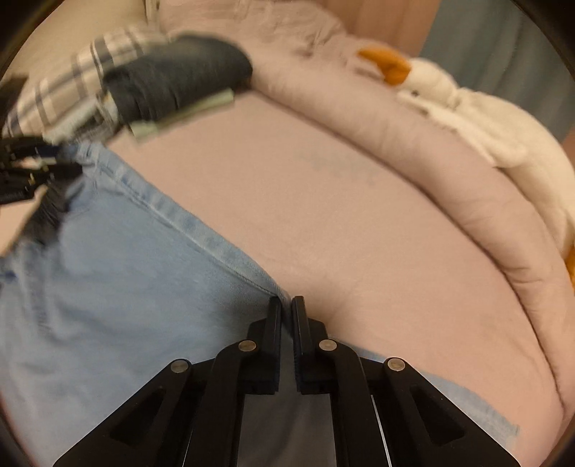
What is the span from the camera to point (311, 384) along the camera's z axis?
0.064 meters

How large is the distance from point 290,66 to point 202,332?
40.7cm

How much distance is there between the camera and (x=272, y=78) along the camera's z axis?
302 millimetres

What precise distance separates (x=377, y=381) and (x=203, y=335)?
111 millimetres

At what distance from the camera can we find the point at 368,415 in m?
0.043

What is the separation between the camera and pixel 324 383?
0.064 meters

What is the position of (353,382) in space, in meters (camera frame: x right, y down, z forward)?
(0.020, 0.042, 0.056)

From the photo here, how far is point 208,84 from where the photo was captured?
0.265 m

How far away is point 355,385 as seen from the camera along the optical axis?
2.13 inches

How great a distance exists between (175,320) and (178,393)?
9.2 cm

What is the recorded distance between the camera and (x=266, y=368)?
69mm

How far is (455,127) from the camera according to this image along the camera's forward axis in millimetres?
305

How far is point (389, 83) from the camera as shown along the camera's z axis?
392 mm

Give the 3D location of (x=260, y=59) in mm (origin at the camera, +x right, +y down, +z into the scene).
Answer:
(-48, -338, 294)

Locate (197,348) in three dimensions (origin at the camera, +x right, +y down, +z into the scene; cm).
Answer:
(-5.8, 6.8, 12.4)
